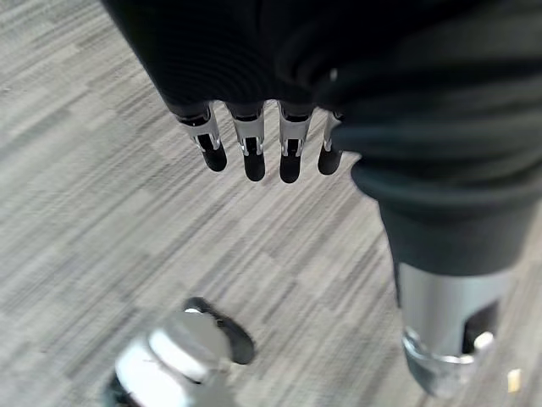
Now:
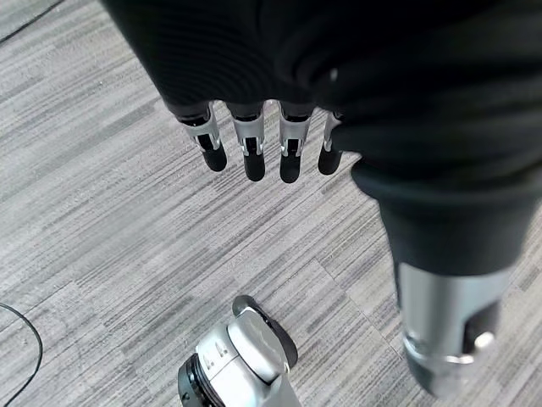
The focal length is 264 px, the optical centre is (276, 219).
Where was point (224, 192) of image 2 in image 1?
[160, 194]
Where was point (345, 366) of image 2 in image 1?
[304, 350]
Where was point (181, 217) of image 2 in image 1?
[114, 225]
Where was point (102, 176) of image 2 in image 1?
[16, 191]
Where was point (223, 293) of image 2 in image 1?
[170, 299]
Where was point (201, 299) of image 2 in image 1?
[147, 308]
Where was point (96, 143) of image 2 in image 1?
[7, 156]
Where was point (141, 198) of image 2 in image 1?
[65, 210]
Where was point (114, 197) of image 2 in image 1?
[34, 213]
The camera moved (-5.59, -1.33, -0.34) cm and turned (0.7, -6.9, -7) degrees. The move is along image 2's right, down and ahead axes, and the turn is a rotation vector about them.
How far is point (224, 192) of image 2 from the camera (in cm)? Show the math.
Same point in image 1: (160, 194)
Lens distortion: small
Without the rotation = (160, 194) rotated by (-0.7, 6.9, 7) degrees = (200, 187)
Shift in x = 200 - 224 = -24 px
Pixels from centre = 200 - 276 = -76 px
Depth = (focal length * move right - pixels from centre * move ahead) / shift = (264 * (-5.59) - (-76) * (-0.34)) / (-24) = (-1475.76 - 25.84) / (-24) = -1501.6 / (-24) = 62.6 cm
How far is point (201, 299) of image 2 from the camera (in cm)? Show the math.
Same point in image 1: (147, 308)
Lens distortion: small
Without the rotation = (147, 308) rotated by (-0.7, 6.9, 7) degrees = (175, 293)
Shift in x = 175 - 201 = -26 px
Pixels from centre = 175 - 276 = -101 px
Depth = (focal length * move right - pixels from centre * move ahead) / shift = (264 * (-5.59) - (-101) * (-0.34)) / (-26) = (-1475.76 - 34.34) / (-26) = -1510.1 / (-26) = 58.1 cm
